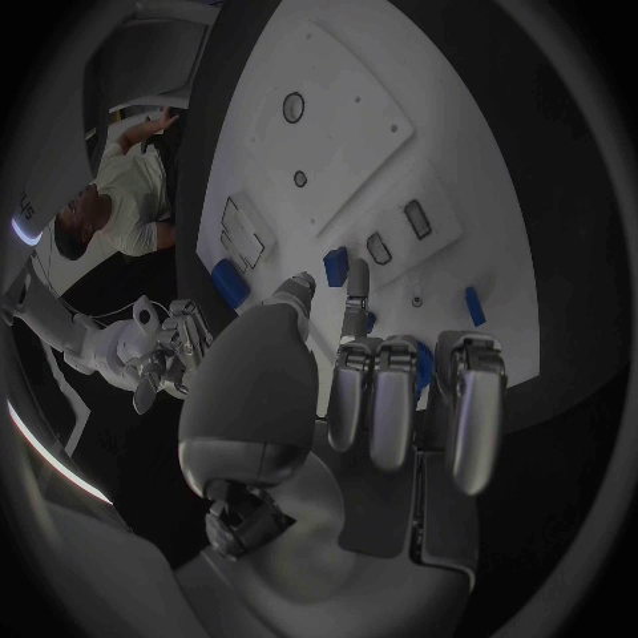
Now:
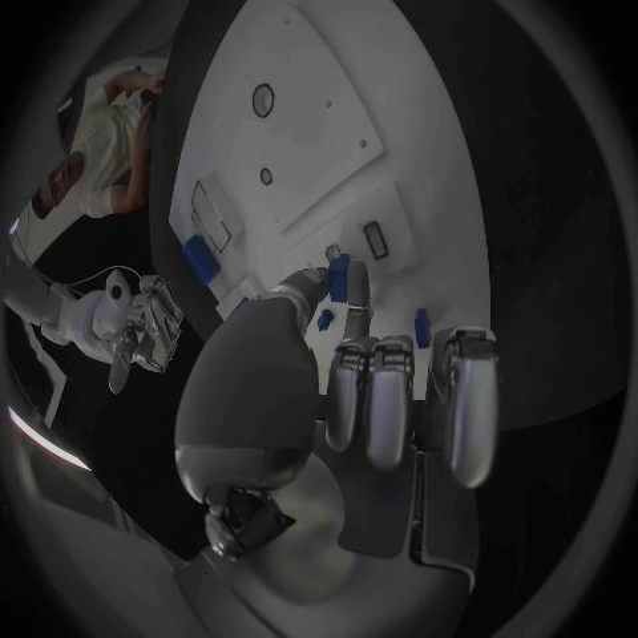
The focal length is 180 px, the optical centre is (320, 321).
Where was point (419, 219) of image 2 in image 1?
[454, 192]
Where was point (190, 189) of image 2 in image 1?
[220, 209]
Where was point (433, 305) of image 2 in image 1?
[479, 279]
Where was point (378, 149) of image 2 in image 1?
[408, 131]
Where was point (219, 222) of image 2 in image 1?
[252, 236]
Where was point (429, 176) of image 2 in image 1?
[456, 148]
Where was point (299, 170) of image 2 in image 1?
[334, 166]
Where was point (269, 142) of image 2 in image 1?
[301, 145]
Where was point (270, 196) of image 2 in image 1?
[305, 198]
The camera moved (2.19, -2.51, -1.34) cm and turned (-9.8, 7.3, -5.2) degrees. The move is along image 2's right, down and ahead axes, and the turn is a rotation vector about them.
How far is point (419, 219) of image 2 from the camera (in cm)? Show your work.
In image 1: (454, 192)
Lens distortion: too large to triangulate
Depth ≈ 10.8 cm
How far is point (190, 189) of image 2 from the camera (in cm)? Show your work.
In image 1: (220, 209)
Lens distortion: too large to triangulate
Depth ≈ 18.3 cm
